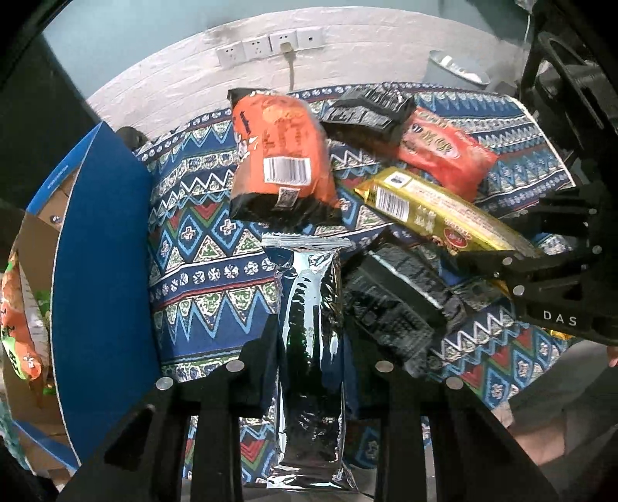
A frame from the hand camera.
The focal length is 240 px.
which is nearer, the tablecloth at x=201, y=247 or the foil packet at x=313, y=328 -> The foil packet.
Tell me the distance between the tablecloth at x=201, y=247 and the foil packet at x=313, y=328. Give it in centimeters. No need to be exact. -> 13 cm.
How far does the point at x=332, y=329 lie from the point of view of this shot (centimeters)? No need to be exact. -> 10 cm.
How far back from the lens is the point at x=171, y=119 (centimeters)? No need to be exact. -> 66 cm.
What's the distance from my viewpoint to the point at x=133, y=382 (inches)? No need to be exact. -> 5 in.
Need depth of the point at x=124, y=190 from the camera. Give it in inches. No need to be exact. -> 7 in.
